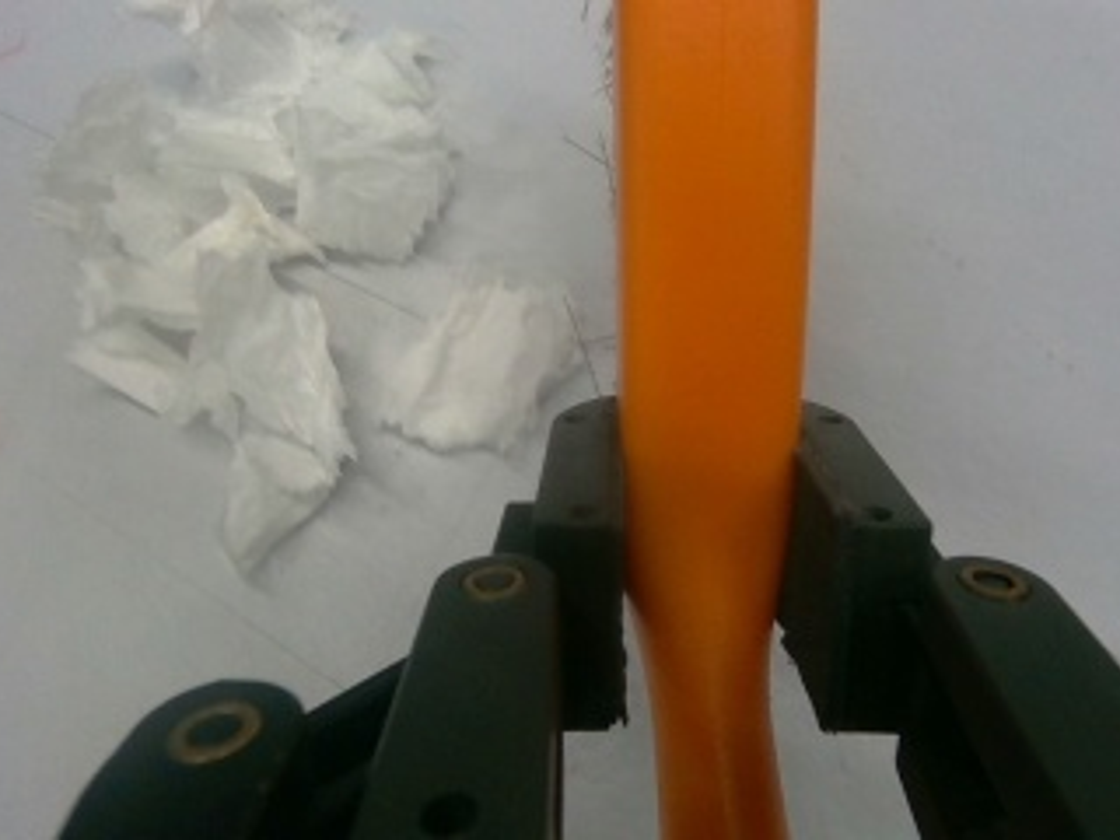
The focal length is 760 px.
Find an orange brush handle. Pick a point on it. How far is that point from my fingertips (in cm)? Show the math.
Where the fingertips would meet: at (688, 463), depth ≈ 11.2 cm
Orange brush handle: at (715, 78), depth ≈ 8.1 cm
Ahead = object depth − fingertip depth = 8.1 − 11.2 = -3.1 cm
Right of the fingertips ≈ 0.0 cm
Down from the fingertips ≈ -4.3 cm
Distance = √(ahead² + right² + down²) = √((-3.1)² + 0.0² + (-4.3)²) = 5.3 cm
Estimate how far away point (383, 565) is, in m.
0.19
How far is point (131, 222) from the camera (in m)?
0.24
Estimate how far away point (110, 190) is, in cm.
24.4
